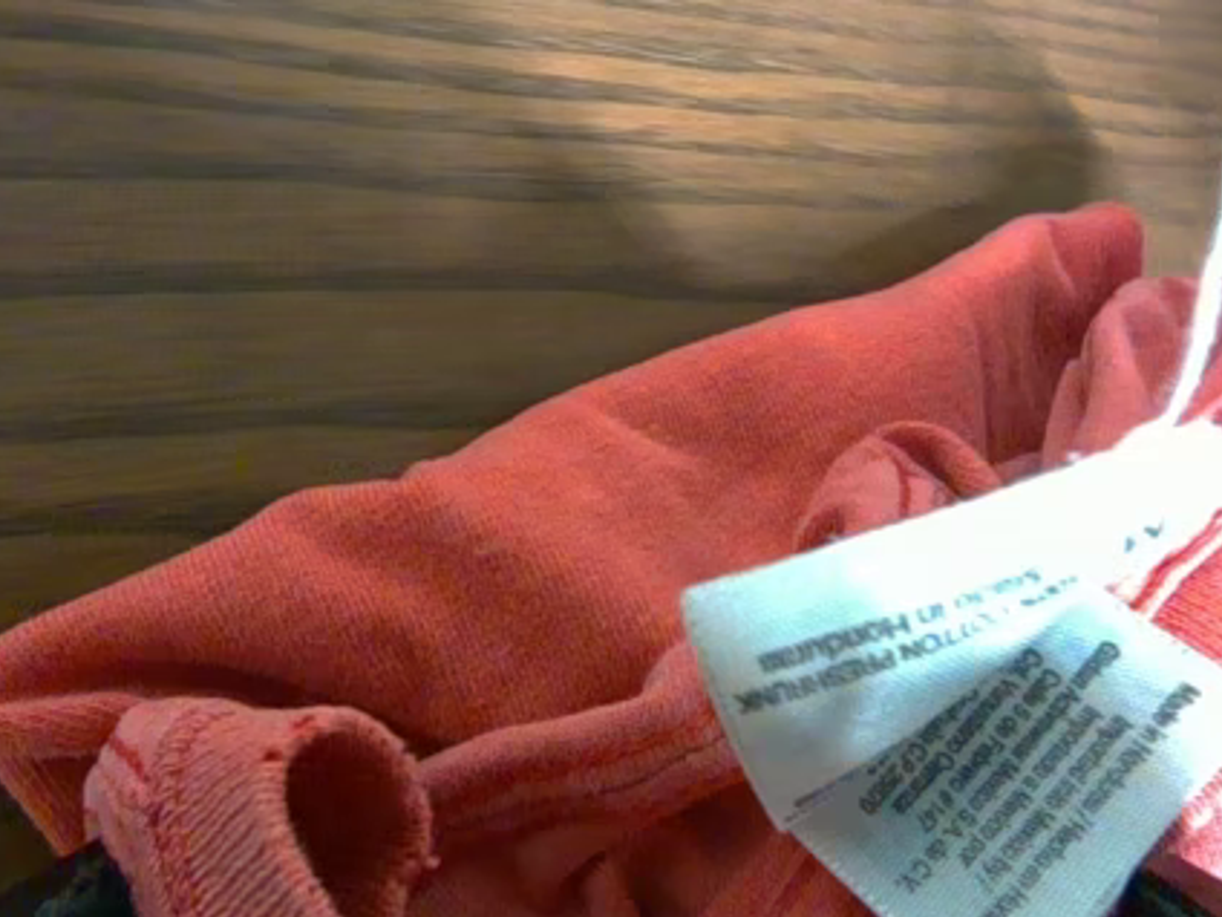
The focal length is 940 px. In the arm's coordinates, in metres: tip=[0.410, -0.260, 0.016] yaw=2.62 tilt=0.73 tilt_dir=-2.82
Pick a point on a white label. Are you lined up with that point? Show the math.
White label: at (1076, 805)
Where the gripper would land if lowered vertically: (567, 833)
Error right in the picture: about 0.025 m
Error up in the picture: about 0.009 m
Picture right, in the arm's axes = (cos(yaw), sin(yaw)) = (cos(2.62), sin(2.62)) = (-0.867, 0.498)
Picture up, in the arm's axes = (-sin(yaw), cos(yaw)) = (-0.498, -0.867)
Move = error right * picture right + error up * picture up = 0.025 * (-0.867, 0.498) + 0.009 * (-0.498, -0.867) = (-0.026, 0.005) m
New position = tip + move = (0.410, -0.260) + (-0.026, 0.005) = (0.384, -0.255) m
Distance to move = sqrt((-0.026)^2 + 0.005^2) = 0.026 m
Lined up (within 0.02 m)? 0.026 >= 0.02, so no
